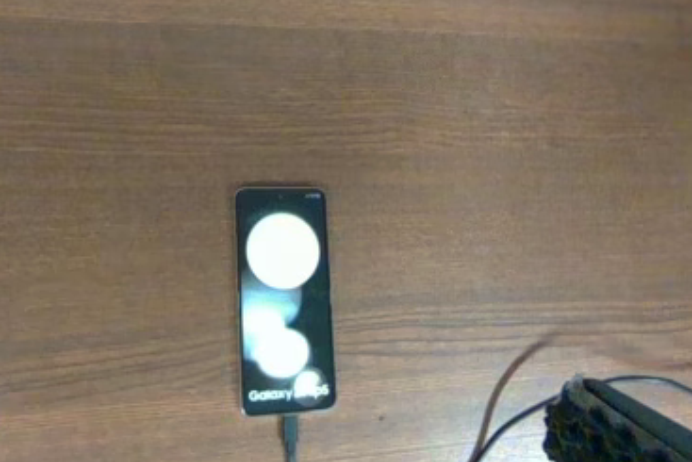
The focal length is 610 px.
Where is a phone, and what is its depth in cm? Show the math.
Pixel: (287, 349)
Edge pixels: (282, 188), (289, 412)
Apparent size = √((289 − 282)² + (412 − 188)²) = 224 px
Actual size ≈ 16.5 cm
Depth = focal length × actual size ÷ apparent size = 610 × 16.5 ÷ 224 = 44.9 cm
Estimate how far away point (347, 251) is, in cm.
48.2
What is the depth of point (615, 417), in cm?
8.3
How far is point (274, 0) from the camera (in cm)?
50.7
